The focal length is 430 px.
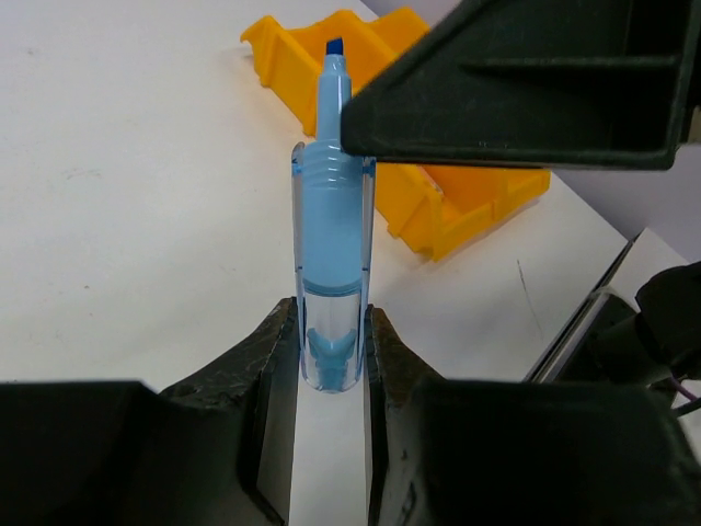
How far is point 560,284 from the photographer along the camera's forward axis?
19.95 inches

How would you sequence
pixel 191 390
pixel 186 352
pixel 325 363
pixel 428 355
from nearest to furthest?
pixel 191 390 < pixel 325 363 < pixel 186 352 < pixel 428 355

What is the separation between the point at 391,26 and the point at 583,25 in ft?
1.87

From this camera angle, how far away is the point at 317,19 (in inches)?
25.71

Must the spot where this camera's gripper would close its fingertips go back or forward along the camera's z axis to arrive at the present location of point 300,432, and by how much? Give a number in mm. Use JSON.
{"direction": "forward", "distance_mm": 163}

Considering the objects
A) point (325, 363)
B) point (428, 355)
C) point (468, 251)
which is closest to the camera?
point (325, 363)

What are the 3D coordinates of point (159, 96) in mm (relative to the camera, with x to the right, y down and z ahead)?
(-201, -178, 448)

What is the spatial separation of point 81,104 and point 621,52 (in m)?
0.46

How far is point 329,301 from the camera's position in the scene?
137 mm

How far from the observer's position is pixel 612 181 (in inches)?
24.94

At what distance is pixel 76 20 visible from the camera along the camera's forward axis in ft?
1.54

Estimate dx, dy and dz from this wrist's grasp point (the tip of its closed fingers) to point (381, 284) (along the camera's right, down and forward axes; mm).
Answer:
(36, 0, 264)

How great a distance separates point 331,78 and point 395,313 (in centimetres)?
29.3

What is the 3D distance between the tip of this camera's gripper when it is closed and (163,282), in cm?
23.6

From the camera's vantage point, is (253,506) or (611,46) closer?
(253,506)

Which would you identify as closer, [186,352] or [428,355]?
[186,352]

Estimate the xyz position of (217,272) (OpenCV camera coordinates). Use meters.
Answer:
(-0.111, 0.005, 0.360)

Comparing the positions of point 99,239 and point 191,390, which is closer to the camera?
point 191,390

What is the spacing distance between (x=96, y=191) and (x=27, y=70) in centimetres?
16.1

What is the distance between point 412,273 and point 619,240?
365 millimetres

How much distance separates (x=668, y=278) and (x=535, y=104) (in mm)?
348

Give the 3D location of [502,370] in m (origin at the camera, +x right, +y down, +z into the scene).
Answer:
(0.144, 0.099, 0.408)

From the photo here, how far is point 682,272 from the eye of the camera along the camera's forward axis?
1.178ft

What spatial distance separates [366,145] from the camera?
10.7cm

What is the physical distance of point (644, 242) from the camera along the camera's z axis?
61.0 cm

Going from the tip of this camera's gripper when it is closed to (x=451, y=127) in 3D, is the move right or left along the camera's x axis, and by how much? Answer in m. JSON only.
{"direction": "right", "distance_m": 0.031}

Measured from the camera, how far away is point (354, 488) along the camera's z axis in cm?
30.4
